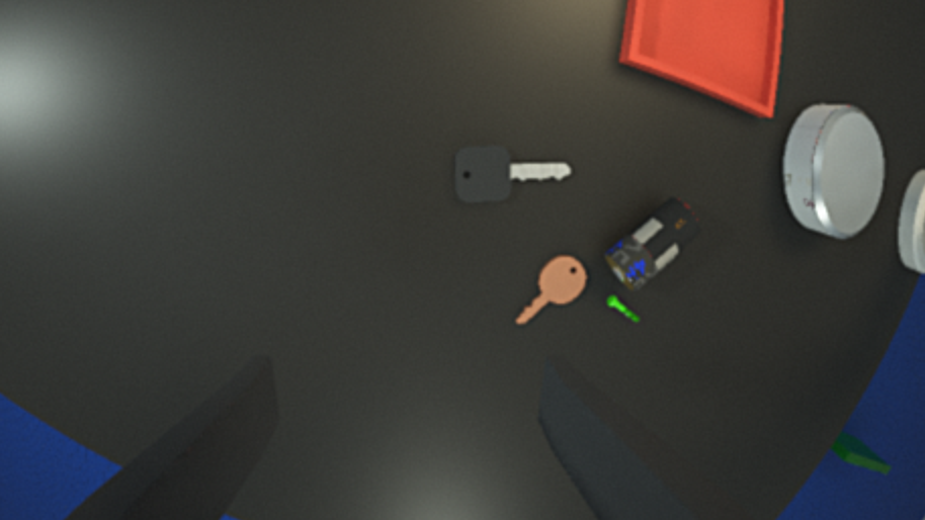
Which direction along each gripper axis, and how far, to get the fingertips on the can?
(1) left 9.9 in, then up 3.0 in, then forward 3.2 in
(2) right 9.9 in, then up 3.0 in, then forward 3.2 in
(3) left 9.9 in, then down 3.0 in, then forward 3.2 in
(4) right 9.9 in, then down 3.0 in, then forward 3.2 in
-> 2
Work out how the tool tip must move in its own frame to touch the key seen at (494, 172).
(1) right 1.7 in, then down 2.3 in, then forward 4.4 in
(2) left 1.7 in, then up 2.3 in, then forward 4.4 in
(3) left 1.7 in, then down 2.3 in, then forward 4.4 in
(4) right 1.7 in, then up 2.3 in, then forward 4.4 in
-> 4
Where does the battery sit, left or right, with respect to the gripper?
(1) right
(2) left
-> 1
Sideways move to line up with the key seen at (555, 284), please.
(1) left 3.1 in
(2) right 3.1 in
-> 2
